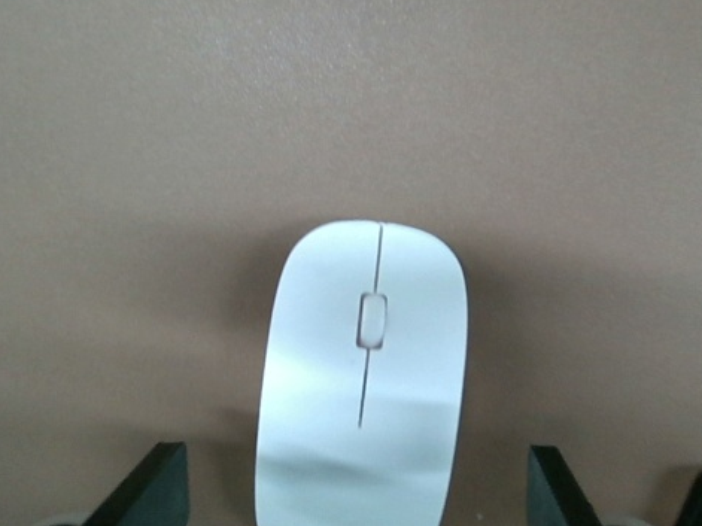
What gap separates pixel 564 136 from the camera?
17.4 cm

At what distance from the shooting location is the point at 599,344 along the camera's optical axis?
0.186 metres

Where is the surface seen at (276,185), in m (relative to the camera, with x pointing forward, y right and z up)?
(0.179, -0.023, 0.024)

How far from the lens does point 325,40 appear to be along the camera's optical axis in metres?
0.170

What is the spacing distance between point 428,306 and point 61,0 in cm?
13.9

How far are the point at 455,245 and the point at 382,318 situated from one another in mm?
35

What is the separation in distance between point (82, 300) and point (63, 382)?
28mm

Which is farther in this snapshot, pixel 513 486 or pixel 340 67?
pixel 513 486

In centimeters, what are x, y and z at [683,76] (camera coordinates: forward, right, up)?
(17.0, 10.3, 5.8)

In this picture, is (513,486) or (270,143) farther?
(513,486)

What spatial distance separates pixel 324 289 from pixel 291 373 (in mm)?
27

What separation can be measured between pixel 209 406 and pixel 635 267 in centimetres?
14.6

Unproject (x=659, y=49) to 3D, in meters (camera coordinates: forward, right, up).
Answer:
(0.168, 0.095, 0.066)

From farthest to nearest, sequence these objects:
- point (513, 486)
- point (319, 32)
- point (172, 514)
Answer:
point (513, 486)
point (319, 32)
point (172, 514)

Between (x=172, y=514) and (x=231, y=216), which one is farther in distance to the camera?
(x=231, y=216)

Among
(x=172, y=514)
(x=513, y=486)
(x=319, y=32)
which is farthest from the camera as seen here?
(x=513, y=486)

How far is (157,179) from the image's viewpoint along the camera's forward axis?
18.0 cm

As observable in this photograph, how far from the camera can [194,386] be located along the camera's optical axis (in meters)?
0.193

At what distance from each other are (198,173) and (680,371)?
0.170 metres

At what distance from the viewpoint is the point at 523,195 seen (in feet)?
0.584

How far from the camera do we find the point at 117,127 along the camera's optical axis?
0.177m

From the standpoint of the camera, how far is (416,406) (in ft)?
0.557

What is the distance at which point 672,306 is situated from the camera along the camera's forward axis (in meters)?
0.184
